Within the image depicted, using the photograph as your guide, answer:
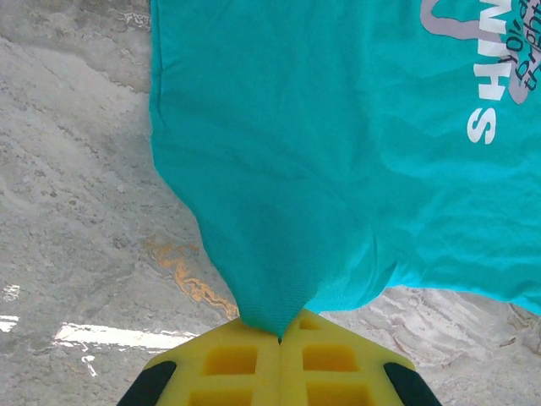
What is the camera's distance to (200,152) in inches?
6.36

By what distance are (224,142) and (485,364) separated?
305mm

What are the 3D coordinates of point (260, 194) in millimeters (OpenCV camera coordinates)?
(-7, -4, 167)

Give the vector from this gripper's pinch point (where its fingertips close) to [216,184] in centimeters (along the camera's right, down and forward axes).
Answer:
(-2.9, -4.4, 6.7)

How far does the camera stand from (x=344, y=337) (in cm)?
7.3

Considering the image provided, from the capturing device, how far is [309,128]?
0.19 m

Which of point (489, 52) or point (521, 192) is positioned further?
point (521, 192)

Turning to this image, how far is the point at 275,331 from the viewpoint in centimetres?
7.6

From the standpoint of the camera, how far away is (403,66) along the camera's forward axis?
0.695ft

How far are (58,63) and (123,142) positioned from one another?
41mm

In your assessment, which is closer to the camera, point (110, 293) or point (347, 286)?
point (110, 293)

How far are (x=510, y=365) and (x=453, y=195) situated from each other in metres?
0.20

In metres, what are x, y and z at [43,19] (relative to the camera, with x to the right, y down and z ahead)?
(-0.096, -0.076, 0.136)

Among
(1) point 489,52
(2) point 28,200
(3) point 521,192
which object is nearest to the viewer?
(2) point 28,200

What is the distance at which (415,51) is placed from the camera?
21.4 centimetres

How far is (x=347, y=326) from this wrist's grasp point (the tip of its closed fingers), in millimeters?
147

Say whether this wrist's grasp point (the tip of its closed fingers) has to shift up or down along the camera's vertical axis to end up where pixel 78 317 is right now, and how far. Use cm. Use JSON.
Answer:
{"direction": "down", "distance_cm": 1.9}

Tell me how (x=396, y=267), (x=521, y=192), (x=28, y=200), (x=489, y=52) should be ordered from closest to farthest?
(x=28, y=200)
(x=396, y=267)
(x=489, y=52)
(x=521, y=192)

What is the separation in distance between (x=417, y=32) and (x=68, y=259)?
9.42 inches

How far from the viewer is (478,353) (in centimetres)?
28.8

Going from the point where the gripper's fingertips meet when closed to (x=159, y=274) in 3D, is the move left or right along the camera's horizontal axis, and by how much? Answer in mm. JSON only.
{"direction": "left", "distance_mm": 60}

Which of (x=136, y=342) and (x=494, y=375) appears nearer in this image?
(x=136, y=342)

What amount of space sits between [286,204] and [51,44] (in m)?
0.13

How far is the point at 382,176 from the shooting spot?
0.688 ft

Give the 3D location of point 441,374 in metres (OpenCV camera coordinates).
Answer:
(0.138, 0.141, 0.271)

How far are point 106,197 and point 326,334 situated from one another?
0.409 ft

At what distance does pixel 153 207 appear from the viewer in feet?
0.54
